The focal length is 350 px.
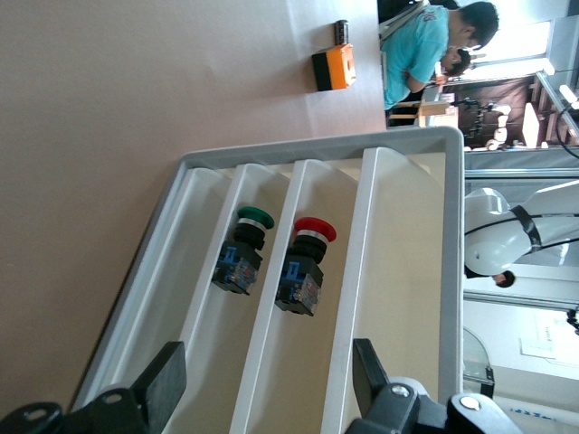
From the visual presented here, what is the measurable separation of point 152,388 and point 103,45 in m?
0.31

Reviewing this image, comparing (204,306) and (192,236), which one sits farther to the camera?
(192,236)

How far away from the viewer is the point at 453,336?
0.21 meters

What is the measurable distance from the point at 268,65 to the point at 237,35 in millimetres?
88

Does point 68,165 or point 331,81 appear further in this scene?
point 331,81

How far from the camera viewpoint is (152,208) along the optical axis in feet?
1.18

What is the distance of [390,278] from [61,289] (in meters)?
0.26

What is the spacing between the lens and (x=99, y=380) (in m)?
0.29

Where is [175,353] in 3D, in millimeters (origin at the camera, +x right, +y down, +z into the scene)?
(-48, 54, 143)

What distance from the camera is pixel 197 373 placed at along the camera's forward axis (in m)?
0.28

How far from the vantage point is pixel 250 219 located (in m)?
0.33

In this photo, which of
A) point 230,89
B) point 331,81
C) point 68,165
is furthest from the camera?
point 331,81

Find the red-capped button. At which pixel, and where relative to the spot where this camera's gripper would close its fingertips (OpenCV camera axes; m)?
[305, 268], offset (0.021, -0.024, 0.118)

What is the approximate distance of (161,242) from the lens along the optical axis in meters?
0.34

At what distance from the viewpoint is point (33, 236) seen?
10.25 inches

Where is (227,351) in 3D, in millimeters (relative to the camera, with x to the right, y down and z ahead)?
(-55, 110, 295)

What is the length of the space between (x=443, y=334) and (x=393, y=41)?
205.1cm

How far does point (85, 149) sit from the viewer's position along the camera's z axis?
11.58 inches

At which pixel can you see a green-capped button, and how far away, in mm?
[243, 251], 314 mm
